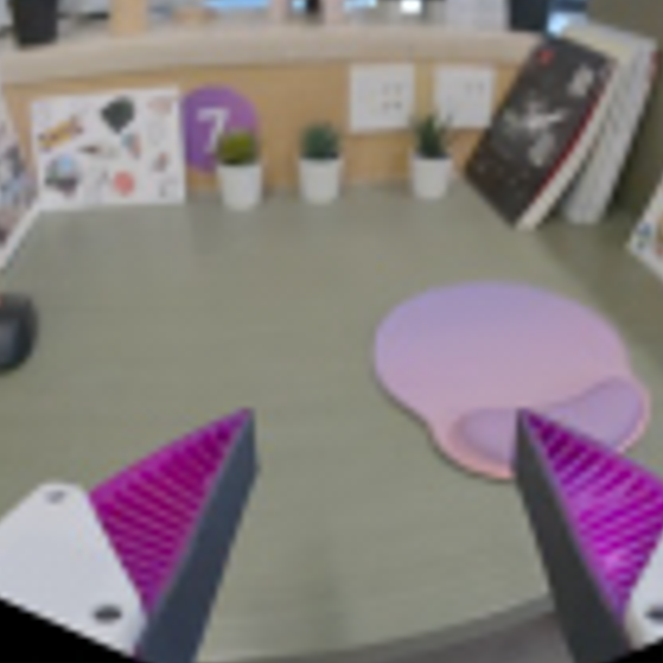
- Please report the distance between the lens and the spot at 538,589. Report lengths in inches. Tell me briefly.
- I'd estimate 11.9 inches.
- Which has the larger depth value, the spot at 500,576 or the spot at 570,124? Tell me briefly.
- It would be the spot at 570,124.
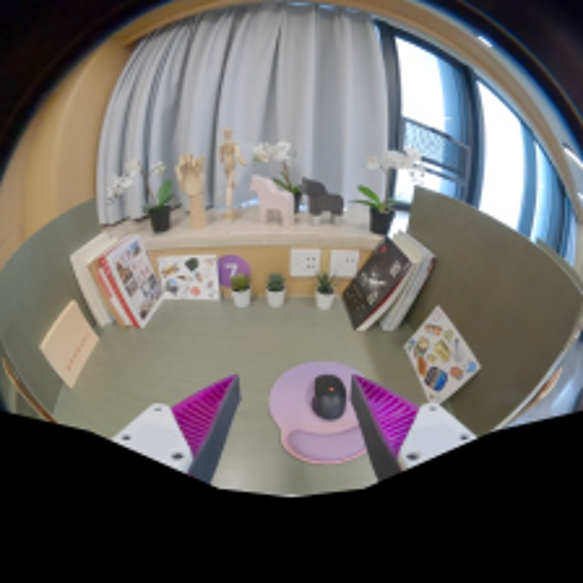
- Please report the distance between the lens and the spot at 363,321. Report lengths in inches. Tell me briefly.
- I'd estimate 23.5 inches.
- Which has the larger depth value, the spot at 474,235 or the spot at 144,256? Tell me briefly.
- It would be the spot at 144,256.
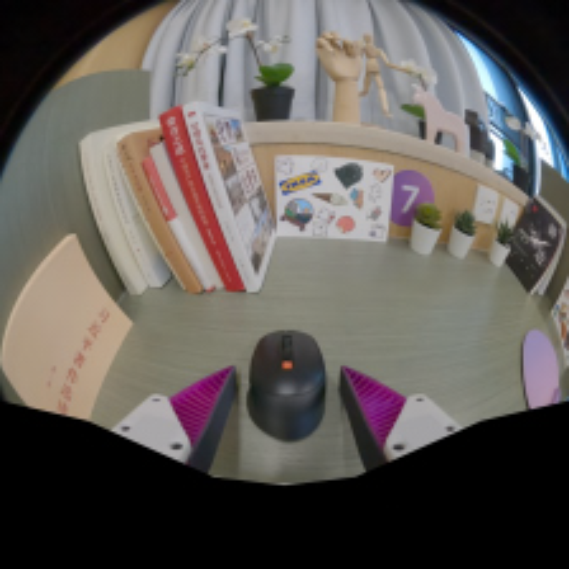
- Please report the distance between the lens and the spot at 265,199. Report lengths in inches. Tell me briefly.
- I'd estimate 14.6 inches.
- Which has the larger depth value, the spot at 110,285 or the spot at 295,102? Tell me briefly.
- It would be the spot at 295,102.
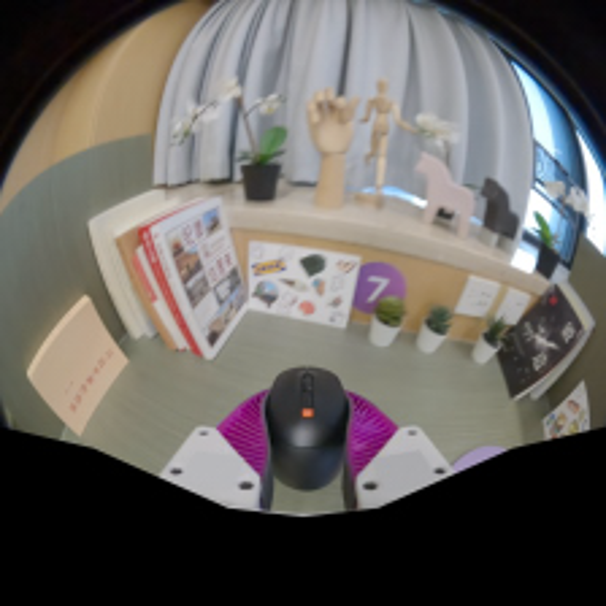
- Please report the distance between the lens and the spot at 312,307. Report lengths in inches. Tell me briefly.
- I'd estimate 18.7 inches.
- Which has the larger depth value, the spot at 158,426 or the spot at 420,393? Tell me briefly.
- It would be the spot at 420,393.
